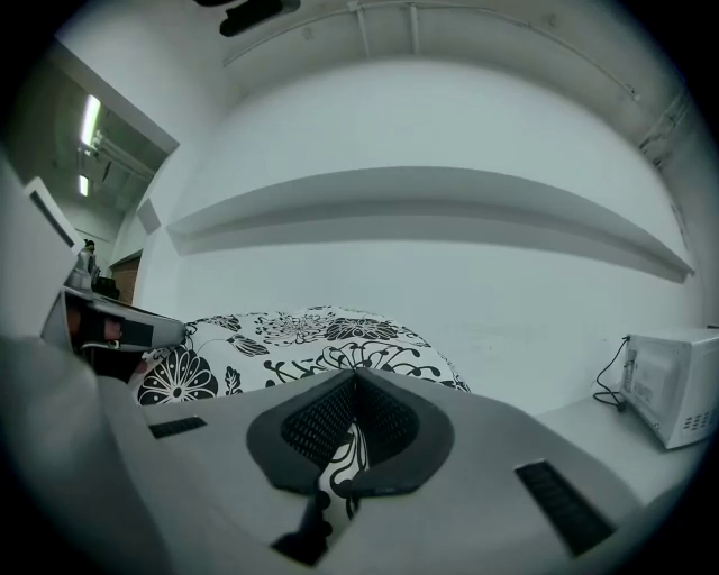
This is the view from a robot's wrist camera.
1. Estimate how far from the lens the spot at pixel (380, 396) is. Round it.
7 centimetres
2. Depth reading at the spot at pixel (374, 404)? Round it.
8 centimetres
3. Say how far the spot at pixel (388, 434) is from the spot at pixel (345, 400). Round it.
3 centimetres
